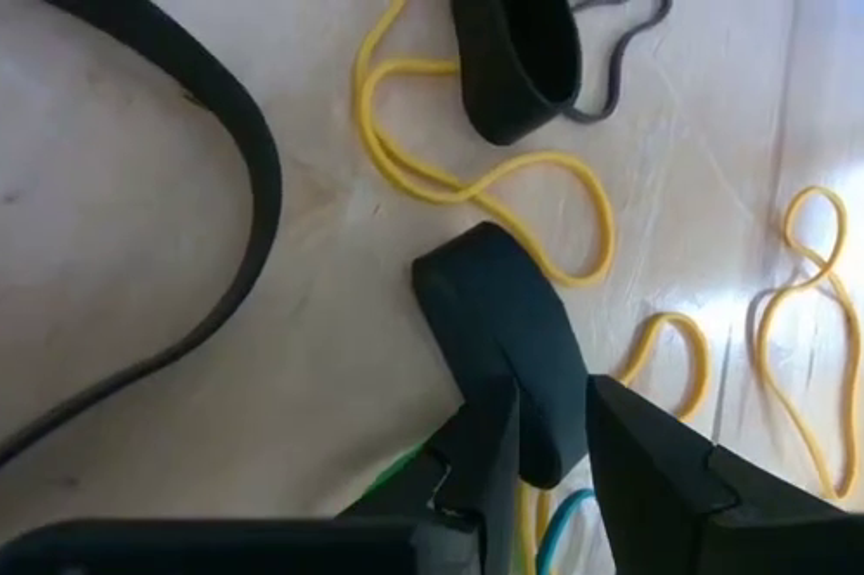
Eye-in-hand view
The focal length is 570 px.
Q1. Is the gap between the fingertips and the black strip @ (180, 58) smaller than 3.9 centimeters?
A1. No.

